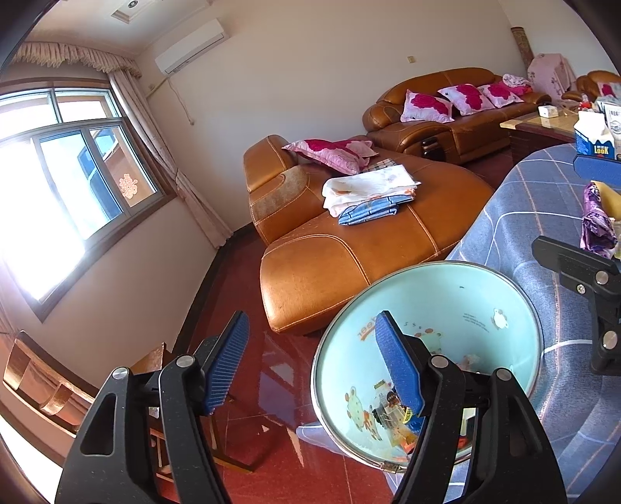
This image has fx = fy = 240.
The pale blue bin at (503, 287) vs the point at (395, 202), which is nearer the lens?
pale blue bin at (503, 287)
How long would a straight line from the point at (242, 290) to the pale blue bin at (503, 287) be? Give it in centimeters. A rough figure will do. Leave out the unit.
172
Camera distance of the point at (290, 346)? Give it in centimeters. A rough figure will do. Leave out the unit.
107
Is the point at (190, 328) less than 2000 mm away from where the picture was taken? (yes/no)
Yes
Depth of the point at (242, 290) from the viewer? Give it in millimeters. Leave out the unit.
1725
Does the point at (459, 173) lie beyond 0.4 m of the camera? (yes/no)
Yes
